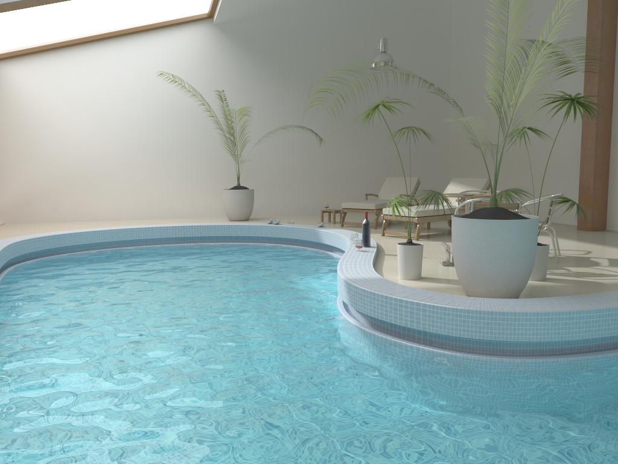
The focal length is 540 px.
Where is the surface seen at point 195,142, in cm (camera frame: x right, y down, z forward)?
(-247, -195, 1162)

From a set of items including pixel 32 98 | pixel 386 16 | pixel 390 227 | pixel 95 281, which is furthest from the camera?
pixel 386 16

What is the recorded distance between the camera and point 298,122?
39.9ft

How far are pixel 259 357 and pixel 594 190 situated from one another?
7.01 meters

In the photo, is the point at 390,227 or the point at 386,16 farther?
the point at 386,16

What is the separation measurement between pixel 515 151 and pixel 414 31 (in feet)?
13.2

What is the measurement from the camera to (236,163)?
36.2 feet

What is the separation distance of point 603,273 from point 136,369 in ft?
14.3

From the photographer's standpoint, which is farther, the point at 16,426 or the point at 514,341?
the point at 514,341

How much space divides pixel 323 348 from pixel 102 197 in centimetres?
876

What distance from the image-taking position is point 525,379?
10.7ft

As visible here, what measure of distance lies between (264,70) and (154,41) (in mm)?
2370

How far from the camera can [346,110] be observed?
12.4 meters

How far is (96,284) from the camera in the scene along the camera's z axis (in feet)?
20.1

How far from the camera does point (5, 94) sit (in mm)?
10576

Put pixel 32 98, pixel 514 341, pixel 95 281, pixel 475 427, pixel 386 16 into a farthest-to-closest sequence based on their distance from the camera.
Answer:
1. pixel 386 16
2. pixel 32 98
3. pixel 95 281
4. pixel 514 341
5. pixel 475 427

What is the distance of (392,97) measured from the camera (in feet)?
41.7

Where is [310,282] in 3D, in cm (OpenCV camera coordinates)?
(2, 58, 615)

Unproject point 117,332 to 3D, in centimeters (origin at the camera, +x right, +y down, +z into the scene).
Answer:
(-154, 81, 431)

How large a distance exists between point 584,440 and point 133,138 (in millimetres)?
10506

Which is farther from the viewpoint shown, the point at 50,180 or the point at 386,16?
the point at 386,16

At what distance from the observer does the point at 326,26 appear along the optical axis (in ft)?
39.7

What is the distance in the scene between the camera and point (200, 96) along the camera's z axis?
10.7m
